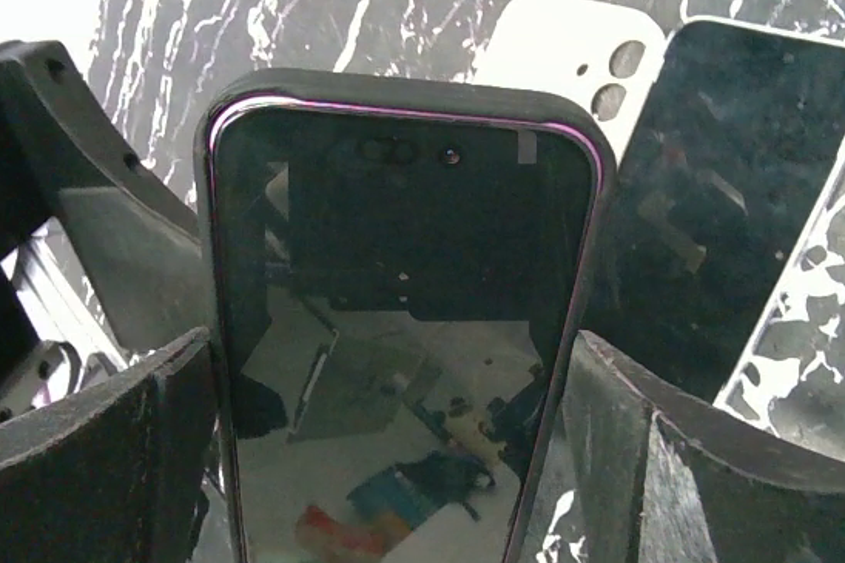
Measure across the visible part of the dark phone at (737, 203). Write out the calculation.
Real size ~ 6.8 cm
Edge pixels: (625, 152), (803, 234)
Size in the image = sqrt((803 - 625)**2 + (234 - 152)**2) = 196 px
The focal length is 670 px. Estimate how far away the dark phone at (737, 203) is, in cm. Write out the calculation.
Depth = focal length * real size / size in the image = 670 * 6.8 / 196 = 23.2 cm
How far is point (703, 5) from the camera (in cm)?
24.1
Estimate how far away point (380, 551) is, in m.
0.16
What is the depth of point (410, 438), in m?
0.14
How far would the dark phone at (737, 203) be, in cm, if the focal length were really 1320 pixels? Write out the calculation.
Depth = focal length * real size / size in the image = 1320 * 6.8 / 196 = 45.8 cm
